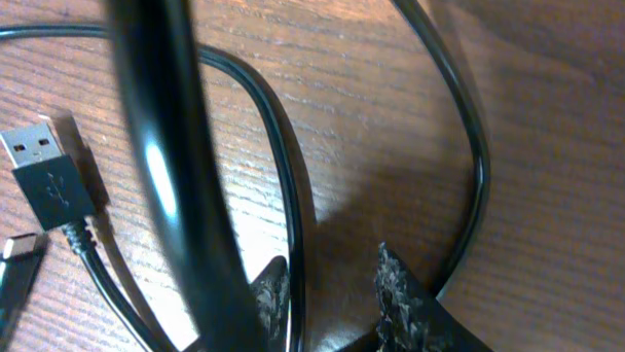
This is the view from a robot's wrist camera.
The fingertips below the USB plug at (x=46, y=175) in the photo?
yes
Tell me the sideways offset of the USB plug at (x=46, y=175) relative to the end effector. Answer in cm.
left 8.7 cm
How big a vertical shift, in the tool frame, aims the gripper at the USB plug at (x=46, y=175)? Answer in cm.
up 2.7 cm
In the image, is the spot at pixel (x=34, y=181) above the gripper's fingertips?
yes
